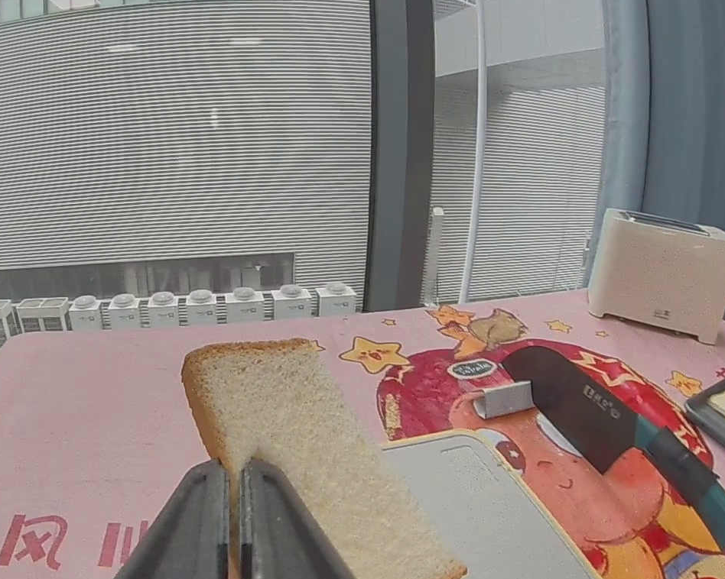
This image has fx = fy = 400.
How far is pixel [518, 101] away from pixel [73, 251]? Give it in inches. Best guess: 45 in.
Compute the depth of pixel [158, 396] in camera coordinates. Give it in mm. The depth is 377 mm.
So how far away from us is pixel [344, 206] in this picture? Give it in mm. 943 mm.
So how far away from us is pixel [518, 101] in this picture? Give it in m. Around 0.98 m.
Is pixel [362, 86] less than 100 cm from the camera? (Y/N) Y
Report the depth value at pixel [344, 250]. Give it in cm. Roughly 98 cm from the viewpoint.
